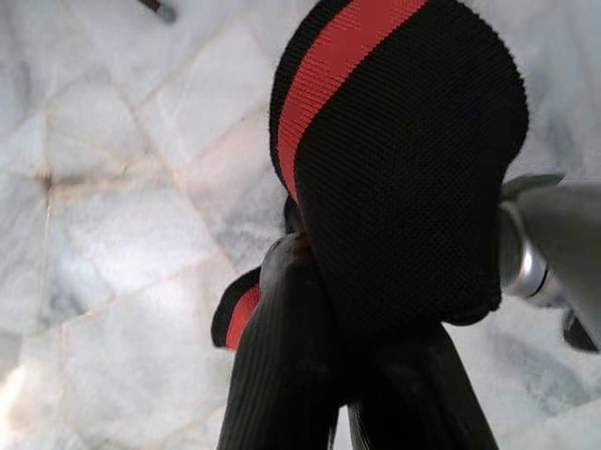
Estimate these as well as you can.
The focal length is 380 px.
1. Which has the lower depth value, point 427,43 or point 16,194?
Point 427,43 is nearer.
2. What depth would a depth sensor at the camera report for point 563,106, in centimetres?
Close to 57.5 cm.
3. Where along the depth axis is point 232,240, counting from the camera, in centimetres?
Around 61.3 cm.
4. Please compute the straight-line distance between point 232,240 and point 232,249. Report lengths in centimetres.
Around 1.5 cm, point to point.
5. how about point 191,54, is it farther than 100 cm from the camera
no
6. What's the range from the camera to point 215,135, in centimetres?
About 60.0 cm.
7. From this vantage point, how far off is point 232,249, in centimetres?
It's roughly 61.4 cm from the lens.
